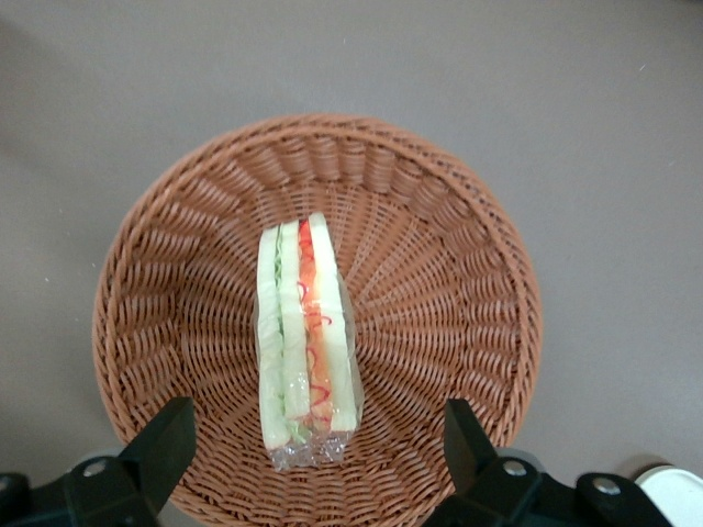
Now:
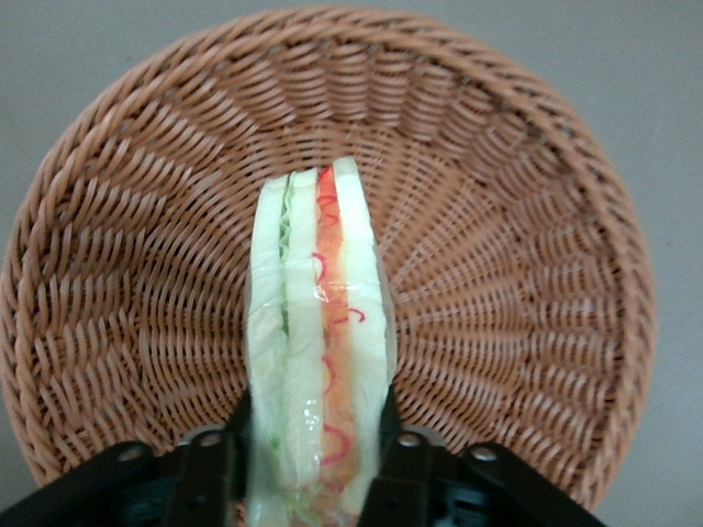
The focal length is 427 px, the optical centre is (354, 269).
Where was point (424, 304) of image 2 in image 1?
[385, 308]
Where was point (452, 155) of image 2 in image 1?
[402, 201]
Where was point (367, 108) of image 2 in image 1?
[340, 172]
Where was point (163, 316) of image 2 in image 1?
[199, 323]
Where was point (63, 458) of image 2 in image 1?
[136, 422]
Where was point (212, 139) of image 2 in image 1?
[232, 198]
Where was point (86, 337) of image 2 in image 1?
[147, 339]
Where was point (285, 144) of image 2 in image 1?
[283, 198]
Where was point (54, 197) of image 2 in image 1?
[131, 243]
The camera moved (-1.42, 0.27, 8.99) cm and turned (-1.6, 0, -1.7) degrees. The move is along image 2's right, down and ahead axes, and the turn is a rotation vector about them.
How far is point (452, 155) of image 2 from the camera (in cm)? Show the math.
Same point in image 1: (402, 201)
Lens distortion: small
Corrected for the turn = (402, 201) rotated by (1.6, 0, 1.7) degrees = (404, 190)
Disparity in x = 404 − 452 = -48 px
Pixels from centre = 404 − 354 = 50 px
Depth = (focal length × move right − pixels from centre × move ahead) / disparity = (427 × (-1.42) − 50 × 8.99) / (-48) = (-606.34 − 449.5) / (-48) = -1055.84 / (-48) = 22.0 cm
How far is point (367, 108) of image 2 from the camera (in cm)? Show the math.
Same point in image 1: (340, 172)
Lens distortion: small
Corrected for the turn = (340, 172) rotated by (1.6, 0, 1.7) degrees = (343, 159)
Disparity in y = 159 − 108 = 51 px
Pixels from centre = 159 − 269 = -110 px
Depth = (focal length × move down − pixels from centre × move ahead) / disparity = (427 × 0.27 − (-110) × 8.99) / 51 = (115.29 − (-988.9)) / 51 = 1104.19 / 51 = 21.7 cm
